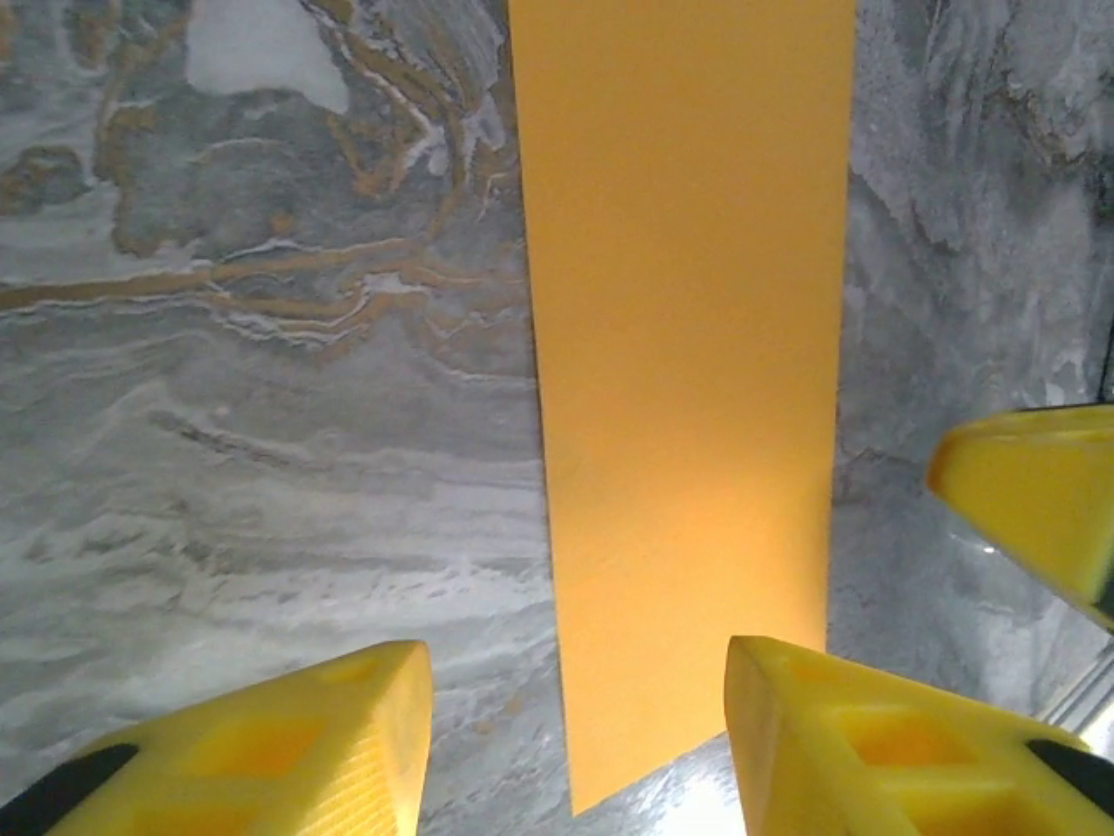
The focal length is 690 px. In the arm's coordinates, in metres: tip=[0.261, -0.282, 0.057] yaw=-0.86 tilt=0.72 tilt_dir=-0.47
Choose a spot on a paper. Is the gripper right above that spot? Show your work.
Paper: at (688, 401)
Going straight down, the gripper lands at: (427, 574)
Error right in the image ≈ 0.069 m
Error up in the image ≈ 0.025 m
Image right, in the arm's axes = (cos(yaw), sin(yaw)) = (cos(-0.86), sin(-0.86)) = (0.652, -0.758)
Image up, in the arm's axes = (-sin(yaw), cos(yaw)) = (0.758, 0.652)
Move = error right × image right + error up × image up = 0.069 × (0.652, -0.758) + 0.025 × (0.758, 0.652) = (0.064, -0.036) m
Target = tip + move = (0.261, -0.282) + (0.064, -0.036) = (0.325, -0.318) m
Length of the move = √(0.064² + (-0.036)²) = 0.073 m
Lined up (within 0.02 m)? 0.073 ≥ 0.02, so no
